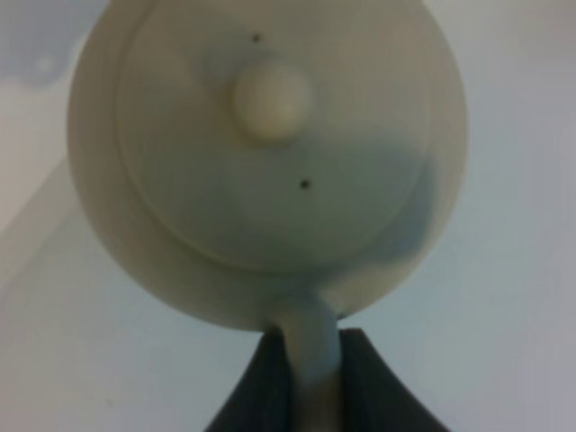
Q1. If you measured straight from the spot at 26,367 to the spot at 49,331 with a ruler, what would you get in inches? Tell me briefly.
A1. Straight line: 1.1 in.

Q2. Please tell me the depth of the spot at 510,195 as seen from the camera. Use inches. Tell me briefly.
A2. 12.4 in, roughly.

Q3. the depth at the spot at 378,337 in inches? Tell me briefly.
A3. The spot at 378,337 sits about 13.0 in away.

